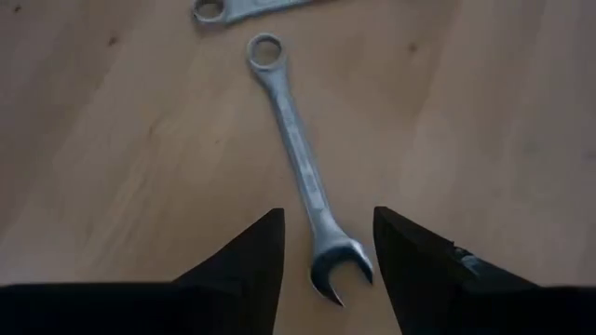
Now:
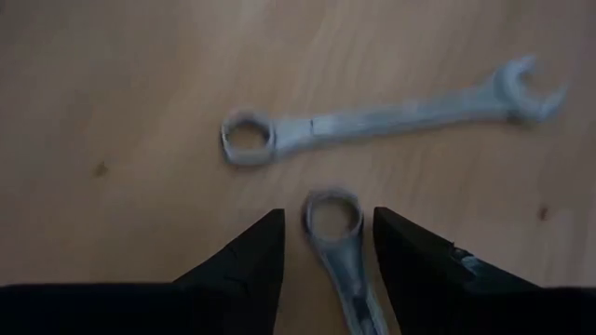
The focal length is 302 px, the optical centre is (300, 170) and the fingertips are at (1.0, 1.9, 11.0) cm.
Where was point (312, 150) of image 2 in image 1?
[255, 17]
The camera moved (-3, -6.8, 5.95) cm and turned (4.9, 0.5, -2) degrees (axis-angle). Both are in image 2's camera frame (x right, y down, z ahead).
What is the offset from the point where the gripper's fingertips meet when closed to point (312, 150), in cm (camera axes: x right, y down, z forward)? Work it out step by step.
Match in image 1: (255, 17)
Lens distortion: small
Without the rotation = (255, 17) rotated by (-4.9, -0.5, 2) degrees = (259, 47)
Parallax in y = 47 - 150 = -103 px
Pixels from centre = 47 - 170 = -123 px
Depth = (focal length * move down - pixels from centre * move ahead) / parallax = (302 * (-6.8) - (-123) * 5.95) / (-103) = (-2053.6 - (-731.85)) / (-103) = -1321.75 / (-103) = 12.8 cm
Right of the camera = (x - centre x) * depth / focal length = (312 - 300) * 12.8 / 302 = 0.5 cm
Down from the camera = (y - centre y) * depth / focal length = (150 - 170) * 12.8 / 302 = -0.8 cm
From the fingertips = (right, down, depth) - fingertips = (0.5, -0.8, 12.8) - (1.0, 1.9, 11.0) = (-0.5, -2.7, 1.8) cm
Between the fingers? no
